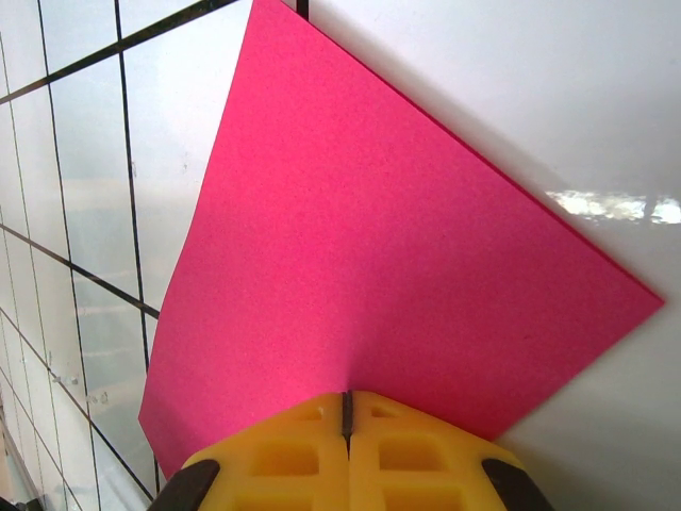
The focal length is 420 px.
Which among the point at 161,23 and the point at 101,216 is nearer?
the point at 161,23

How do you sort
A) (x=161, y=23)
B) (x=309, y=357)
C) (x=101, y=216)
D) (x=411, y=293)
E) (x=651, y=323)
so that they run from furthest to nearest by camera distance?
1. (x=101, y=216)
2. (x=161, y=23)
3. (x=309, y=357)
4. (x=411, y=293)
5. (x=651, y=323)

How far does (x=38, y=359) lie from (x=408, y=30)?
401mm

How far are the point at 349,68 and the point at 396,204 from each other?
2.8 centimetres

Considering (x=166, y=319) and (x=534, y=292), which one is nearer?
(x=534, y=292)

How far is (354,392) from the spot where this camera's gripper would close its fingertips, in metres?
0.009

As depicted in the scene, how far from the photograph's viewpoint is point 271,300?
0.110 m

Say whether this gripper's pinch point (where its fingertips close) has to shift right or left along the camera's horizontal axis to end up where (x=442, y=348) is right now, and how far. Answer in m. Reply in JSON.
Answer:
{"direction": "right", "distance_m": 0.017}

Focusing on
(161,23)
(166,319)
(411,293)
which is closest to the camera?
(411,293)

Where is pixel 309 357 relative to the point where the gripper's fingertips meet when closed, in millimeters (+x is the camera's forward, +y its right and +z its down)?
(10, -10, -11)

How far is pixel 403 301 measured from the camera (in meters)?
0.082

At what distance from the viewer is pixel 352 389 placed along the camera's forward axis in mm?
95

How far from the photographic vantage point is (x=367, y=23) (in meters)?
0.078

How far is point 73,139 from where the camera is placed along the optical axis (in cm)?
20.4

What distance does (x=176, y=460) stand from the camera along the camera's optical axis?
171mm

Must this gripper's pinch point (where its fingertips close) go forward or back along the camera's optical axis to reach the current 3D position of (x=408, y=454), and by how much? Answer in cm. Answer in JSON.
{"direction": "back", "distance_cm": 2.2}

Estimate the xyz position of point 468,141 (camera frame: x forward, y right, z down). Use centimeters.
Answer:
(6.8, 2.1, -1.9)

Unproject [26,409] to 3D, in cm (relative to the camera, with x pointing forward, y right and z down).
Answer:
(44.1, -33.3, 15.8)

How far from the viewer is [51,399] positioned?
13.31 inches

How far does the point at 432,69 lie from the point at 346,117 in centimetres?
2.0

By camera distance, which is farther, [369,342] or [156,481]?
[156,481]

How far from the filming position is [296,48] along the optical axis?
8.9 cm

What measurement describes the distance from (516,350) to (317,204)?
5.0cm

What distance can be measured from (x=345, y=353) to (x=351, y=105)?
53 millimetres

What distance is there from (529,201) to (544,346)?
23 millimetres

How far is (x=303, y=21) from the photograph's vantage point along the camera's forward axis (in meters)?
0.087

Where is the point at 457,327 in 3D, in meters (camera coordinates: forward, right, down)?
(0.075, 0.021, 0.012)
